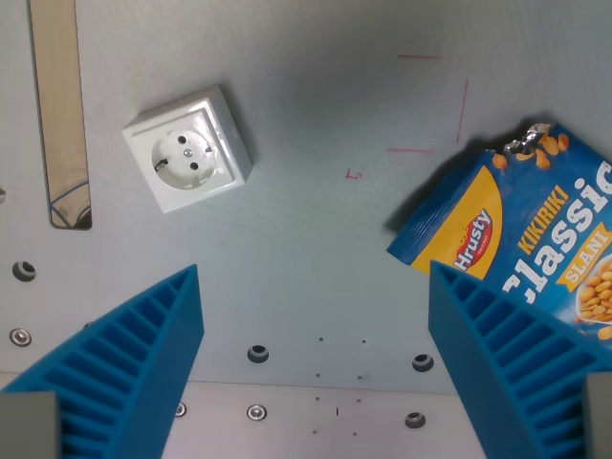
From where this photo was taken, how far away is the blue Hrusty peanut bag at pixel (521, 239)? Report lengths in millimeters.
422 millimeters
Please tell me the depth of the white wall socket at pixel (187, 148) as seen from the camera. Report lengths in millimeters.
386 millimeters
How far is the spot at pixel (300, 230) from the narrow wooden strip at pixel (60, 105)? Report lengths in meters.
0.194 meters
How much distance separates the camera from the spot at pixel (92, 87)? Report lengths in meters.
0.406 meters
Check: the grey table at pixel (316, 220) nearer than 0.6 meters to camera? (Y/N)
Y
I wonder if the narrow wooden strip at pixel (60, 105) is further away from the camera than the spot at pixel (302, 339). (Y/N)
N
